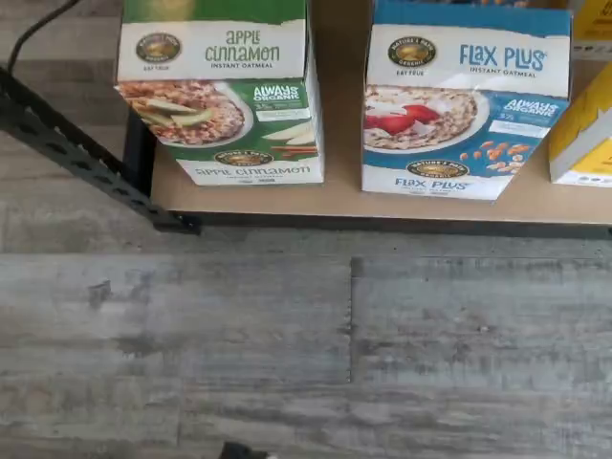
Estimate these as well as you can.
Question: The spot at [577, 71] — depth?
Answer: 55.0 centimetres.

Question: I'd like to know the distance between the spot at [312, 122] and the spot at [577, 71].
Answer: 29.0 centimetres.

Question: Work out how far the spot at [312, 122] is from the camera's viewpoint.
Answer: 42.2 centimetres.

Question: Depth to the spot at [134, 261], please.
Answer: 64.3 centimetres.

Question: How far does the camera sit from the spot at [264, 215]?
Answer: 57.1 centimetres.

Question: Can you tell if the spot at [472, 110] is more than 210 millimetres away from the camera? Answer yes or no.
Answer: Yes.

